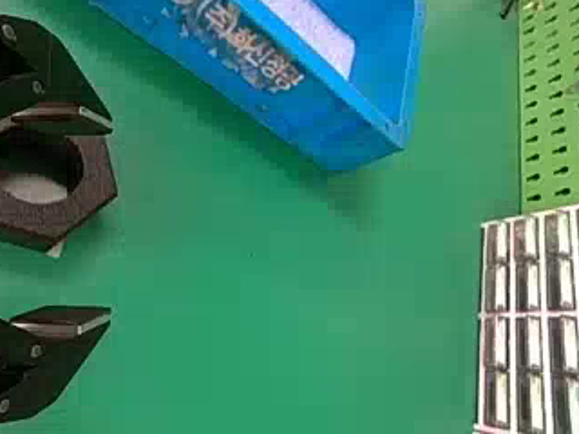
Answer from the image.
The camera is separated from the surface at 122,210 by 305 mm.
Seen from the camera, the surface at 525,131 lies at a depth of 882 mm.
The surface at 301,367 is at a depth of 385 mm.
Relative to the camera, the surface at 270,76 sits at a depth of 360 mm.
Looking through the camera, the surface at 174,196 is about 337 mm away.
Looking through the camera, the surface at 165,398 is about 296 mm away.
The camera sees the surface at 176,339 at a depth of 312 mm.
